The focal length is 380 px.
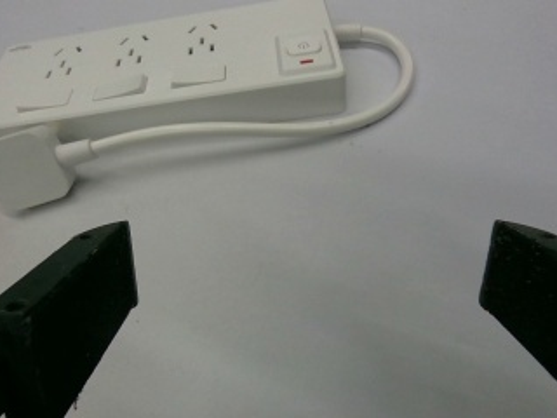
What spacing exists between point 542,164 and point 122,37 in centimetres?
24.4

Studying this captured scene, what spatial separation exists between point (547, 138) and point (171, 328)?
0.190 m

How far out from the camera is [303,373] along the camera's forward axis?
132 mm

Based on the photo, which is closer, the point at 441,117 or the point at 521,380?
the point at 521,380

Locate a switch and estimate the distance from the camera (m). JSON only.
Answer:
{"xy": [303, 47], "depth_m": 0.201}

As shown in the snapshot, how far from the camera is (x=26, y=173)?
7.11 inches

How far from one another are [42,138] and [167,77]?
7.0cm

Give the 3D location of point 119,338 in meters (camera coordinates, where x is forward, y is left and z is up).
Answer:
(0.146, 0.062, -0.051)

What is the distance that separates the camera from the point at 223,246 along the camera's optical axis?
0.546ft

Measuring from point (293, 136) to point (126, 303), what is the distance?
0.127 m

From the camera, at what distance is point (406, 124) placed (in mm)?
196

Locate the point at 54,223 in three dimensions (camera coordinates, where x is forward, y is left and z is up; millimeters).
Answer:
(186, 112, -7)

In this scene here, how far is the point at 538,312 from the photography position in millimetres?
78

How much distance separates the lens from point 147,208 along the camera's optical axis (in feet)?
0.606

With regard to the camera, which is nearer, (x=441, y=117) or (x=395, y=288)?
(x=395, y=288)

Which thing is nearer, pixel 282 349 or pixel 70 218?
pixel 282 349

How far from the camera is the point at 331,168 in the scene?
18.5cm

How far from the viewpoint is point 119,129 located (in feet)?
0.674
